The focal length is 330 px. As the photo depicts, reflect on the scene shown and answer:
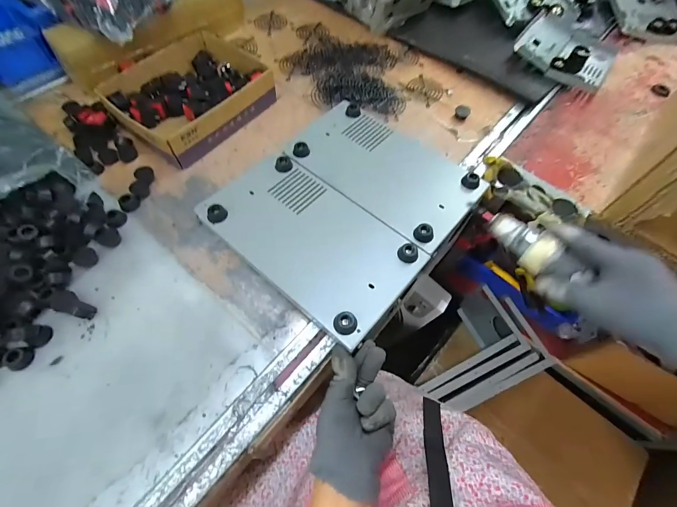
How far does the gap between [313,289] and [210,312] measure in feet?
0.40

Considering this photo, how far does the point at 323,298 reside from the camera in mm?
399

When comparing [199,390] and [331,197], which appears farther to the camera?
[331,197]

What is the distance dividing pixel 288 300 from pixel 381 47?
54.0 cm

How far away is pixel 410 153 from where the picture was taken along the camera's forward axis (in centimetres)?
51.8

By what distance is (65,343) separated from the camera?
0.36 metres

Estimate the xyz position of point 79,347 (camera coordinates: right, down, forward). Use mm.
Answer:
(-283, 103, 364)

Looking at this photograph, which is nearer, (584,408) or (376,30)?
(376,30)

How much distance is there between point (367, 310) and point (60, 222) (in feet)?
1.28

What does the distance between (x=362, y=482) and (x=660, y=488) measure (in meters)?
0.88

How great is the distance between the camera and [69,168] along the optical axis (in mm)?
439

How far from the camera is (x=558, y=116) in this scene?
0.58m

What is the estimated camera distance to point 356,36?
2.177 ft

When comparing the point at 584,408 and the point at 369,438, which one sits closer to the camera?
the point at 369,438

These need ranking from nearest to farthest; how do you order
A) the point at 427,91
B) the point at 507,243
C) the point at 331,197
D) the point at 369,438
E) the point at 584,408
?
the point at 369,438 → the point at 507,243 → the point at 331,197 → the point at 427,91 → the point at 584,408

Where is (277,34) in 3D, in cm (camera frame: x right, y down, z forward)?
(-12.2, -43.6, 66.2)

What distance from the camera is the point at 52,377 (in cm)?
34.9

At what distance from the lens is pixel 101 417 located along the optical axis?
0.33m

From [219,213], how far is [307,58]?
1.258ft

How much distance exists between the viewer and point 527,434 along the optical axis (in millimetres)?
773

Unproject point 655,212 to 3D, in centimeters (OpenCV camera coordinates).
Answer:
(39.2, -5.1, 41.2)

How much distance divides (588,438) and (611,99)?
0.73 m

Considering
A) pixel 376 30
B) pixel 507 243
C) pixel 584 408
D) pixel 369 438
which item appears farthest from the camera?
pixel 584 408
